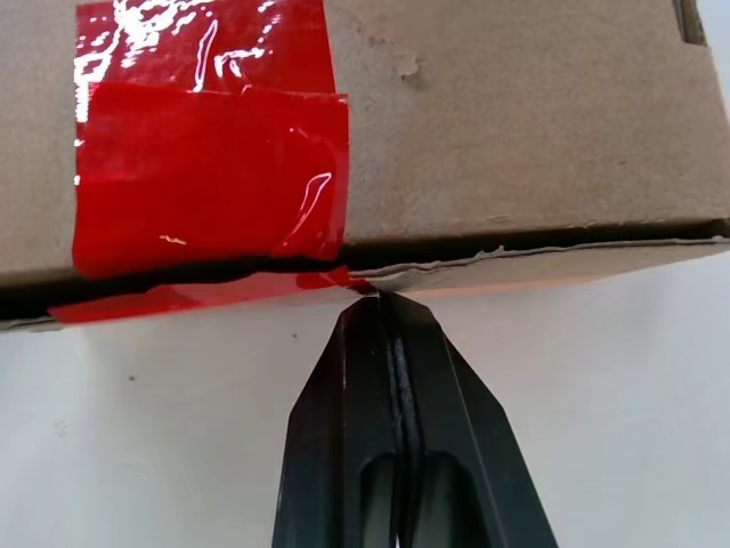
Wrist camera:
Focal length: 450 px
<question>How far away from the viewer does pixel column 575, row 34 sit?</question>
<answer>70mm</answer>
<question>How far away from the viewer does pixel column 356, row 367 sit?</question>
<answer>67mm</answer>
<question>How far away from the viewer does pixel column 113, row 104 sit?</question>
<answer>62mm</answer>
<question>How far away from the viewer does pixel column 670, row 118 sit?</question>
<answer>69mm</answer>
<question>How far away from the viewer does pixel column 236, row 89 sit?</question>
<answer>64mm</answer>
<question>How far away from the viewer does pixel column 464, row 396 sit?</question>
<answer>64mm</answer>
